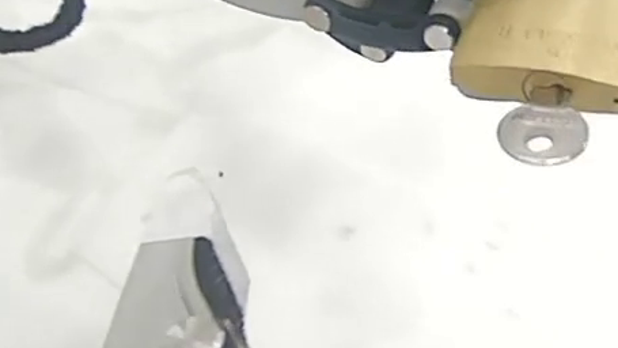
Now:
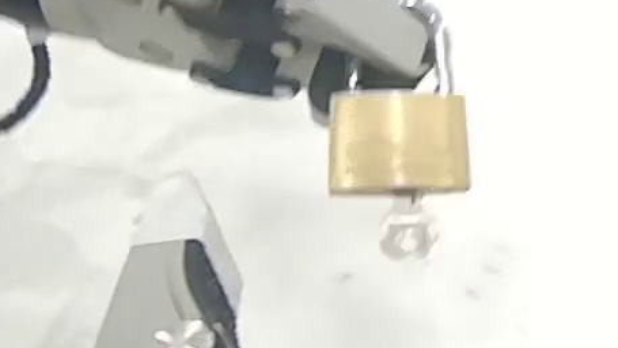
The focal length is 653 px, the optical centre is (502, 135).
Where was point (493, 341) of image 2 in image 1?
[483, 318]
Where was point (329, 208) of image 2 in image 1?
[337, 151]
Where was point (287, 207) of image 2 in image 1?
[293, 142]
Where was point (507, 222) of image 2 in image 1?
[511, 195]
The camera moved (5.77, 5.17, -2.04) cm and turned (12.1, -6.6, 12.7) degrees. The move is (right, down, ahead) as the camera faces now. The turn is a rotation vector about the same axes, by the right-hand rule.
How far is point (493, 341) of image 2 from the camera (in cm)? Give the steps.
Match in image 1: (483, 318)
Lens distortion: small
Corrected for the turn = (483, 318) rotated by (-12.1, 6.6, -12.7) degrees = (621, 470)
Parallax in y = 470 − 341 = 129 px
Pixels from centre = 470 − 135 = 335 px
Depth = (focal length × move down − pixels from centre × move ahead) ÷ parallax = (653 × 5.17 − 335 × (-2.04)) ÷ 129 = (3376.01 − (-683.4)) ÷ 129 = 4059.41 ÷ 129 = 31.5 cm
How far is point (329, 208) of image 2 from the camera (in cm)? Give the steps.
Match in image 1: (337, 151)
Lens distortion: small
Corrected for the turn = (337, 151) rotated by (-12.1, 6.6, -12.7) degrees = (434, 317)
Parallax in y = 317 − 208 = 109 px
Pixels from centre = 317 − 135 = 182 px
Depth = (focal length × move down − pixels from centre × move ahead) ÷ parallax = (653 × 5.17 − 182 × (-2.04)) ÷ 109 = (3376.01 − (-371.28)) ÷ 109 = 3747.29 ÷ 109 = 34.4 cm
